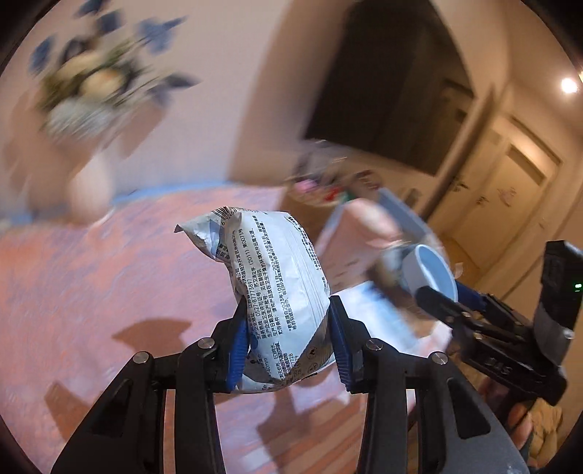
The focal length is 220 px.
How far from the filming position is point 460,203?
1.949 m

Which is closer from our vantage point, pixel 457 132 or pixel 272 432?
pixel 272 432

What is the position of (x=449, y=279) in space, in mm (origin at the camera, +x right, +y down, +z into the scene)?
(159, 35, 178)

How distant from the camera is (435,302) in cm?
13.5

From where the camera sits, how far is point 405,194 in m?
1.204

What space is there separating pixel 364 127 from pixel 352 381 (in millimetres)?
538

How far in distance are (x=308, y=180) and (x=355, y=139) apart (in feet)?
0.870

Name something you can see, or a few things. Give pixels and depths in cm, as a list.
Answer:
- white packet (277,284): 10.5 cm

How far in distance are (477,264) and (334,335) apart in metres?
4.512

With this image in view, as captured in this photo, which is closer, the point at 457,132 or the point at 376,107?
the point at 376,107

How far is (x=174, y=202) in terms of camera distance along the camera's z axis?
36.9cm

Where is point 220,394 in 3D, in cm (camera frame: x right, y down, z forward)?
(-7.2, 16.0, 18.9)

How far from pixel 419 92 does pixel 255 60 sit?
468mm

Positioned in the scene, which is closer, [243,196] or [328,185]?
[328,185]

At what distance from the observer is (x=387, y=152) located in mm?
589

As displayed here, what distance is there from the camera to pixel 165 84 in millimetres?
255

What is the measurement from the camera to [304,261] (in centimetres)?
11.9

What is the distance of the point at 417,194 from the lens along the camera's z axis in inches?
42.43
